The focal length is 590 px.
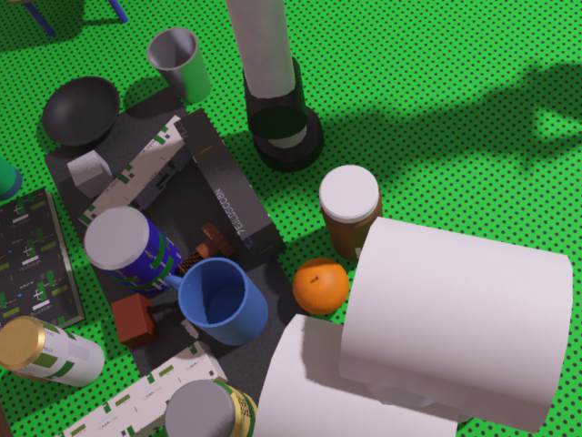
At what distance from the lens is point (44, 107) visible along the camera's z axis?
846 millimetres

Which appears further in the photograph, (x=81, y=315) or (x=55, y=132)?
(x=55, y=132)

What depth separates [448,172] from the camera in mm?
728

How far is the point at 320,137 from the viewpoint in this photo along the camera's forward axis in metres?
0.745

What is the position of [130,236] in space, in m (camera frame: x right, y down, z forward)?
(-0.171, 0.019, 0.646)

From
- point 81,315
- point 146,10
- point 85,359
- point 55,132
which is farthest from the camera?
point 146,10

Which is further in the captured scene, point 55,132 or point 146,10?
point 146,10

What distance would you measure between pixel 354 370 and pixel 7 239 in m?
0.606

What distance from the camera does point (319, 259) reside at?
66.3 cm

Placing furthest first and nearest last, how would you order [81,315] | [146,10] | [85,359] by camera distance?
[146,10]
[81,315]
[85,359]

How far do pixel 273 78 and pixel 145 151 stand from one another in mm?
241

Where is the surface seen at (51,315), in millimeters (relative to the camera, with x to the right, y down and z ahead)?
(-286, 116, 727)

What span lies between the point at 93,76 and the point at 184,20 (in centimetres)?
16.1

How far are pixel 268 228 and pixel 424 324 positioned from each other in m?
0.367

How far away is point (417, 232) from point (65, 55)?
2.468 ft

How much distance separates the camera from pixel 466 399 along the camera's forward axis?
0.307m

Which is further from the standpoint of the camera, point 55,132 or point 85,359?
point 55,132

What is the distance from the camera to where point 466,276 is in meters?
0.305

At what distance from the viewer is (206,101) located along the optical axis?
835 millimetres

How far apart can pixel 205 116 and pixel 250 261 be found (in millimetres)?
184

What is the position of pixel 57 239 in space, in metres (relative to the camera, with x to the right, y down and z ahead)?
(-0.293, 0.027, 0.767)

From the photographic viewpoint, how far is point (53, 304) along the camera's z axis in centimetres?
73.2

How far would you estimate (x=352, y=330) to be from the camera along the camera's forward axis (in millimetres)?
313
